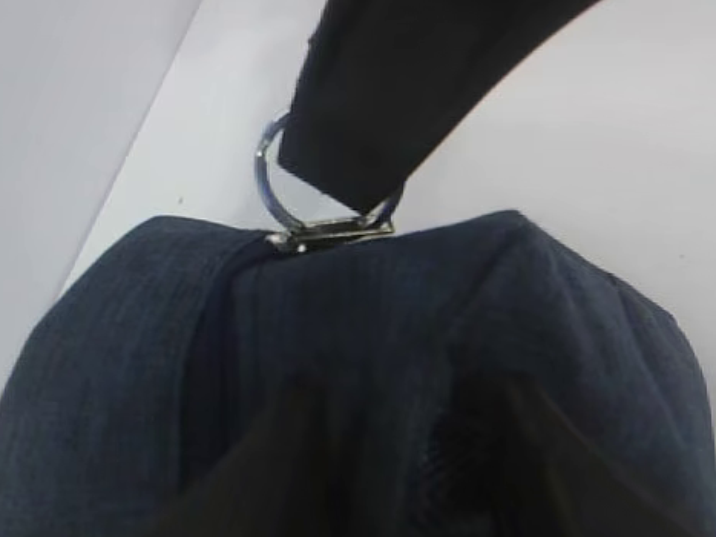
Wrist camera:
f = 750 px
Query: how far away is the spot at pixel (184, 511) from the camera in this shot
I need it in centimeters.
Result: 8 centimeters
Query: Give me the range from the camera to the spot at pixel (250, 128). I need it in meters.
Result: 0.41 meters
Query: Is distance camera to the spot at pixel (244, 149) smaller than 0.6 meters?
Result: Yes
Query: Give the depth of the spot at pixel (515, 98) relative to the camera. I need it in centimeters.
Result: 34 centimeters
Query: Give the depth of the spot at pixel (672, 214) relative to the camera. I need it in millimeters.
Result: 297 millimeters
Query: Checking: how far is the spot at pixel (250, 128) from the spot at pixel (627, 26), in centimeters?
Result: 20 centimeters
